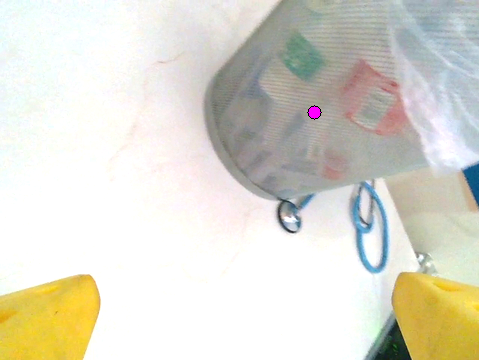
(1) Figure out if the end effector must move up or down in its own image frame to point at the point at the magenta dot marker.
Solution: Up.
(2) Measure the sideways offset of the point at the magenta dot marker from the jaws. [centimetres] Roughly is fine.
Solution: Right by 6 centimetres.
